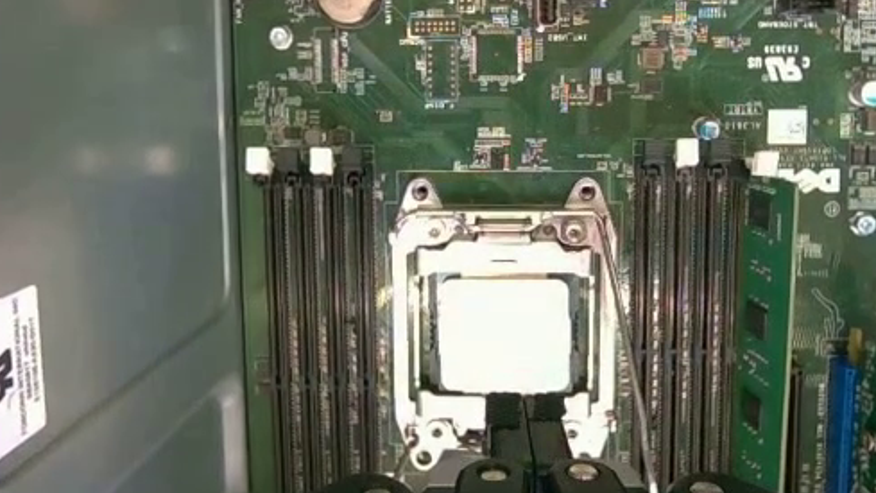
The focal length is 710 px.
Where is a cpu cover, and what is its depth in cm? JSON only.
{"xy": [498, 244], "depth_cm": 23.5}
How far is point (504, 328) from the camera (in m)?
0.236
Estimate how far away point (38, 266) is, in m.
0.143
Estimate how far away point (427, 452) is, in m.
0.246
